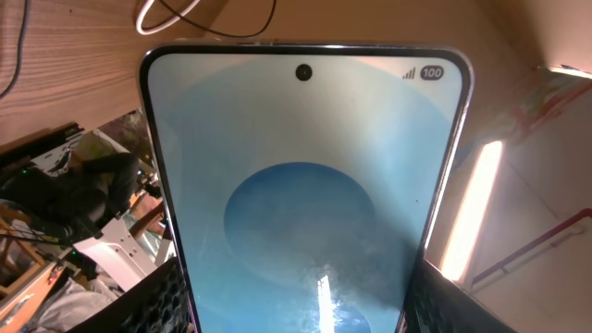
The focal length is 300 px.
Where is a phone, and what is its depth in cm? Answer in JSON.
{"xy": [305, 132], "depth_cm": 6.9}
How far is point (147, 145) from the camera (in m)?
2.44
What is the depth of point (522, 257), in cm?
203.0
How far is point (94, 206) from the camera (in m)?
0.47
